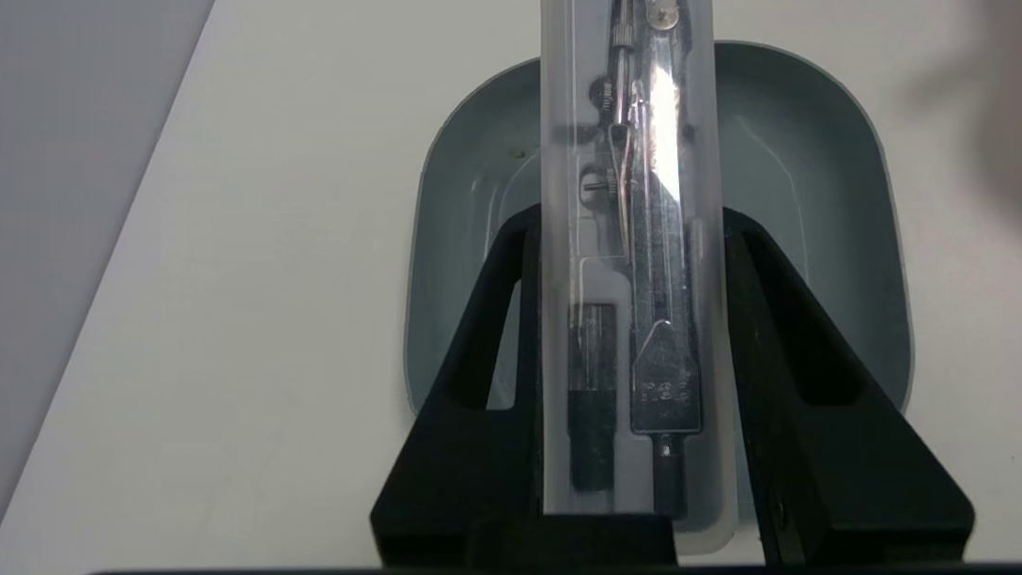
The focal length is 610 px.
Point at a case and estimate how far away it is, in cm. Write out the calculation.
Location: (638, 360)
Endpoints: (544, 235), (721, 233)
Apparent size = √((721 − 544)² + (235 − 233)²) = 177 px
True size ≈ 3.3 cm
Depth = focal length × true size ÷ apparent size = 610 × 3.3 ÷ 177 = 11.4 cm
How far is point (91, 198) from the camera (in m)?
0.229
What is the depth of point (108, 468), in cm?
21.3
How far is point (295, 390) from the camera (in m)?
0.208
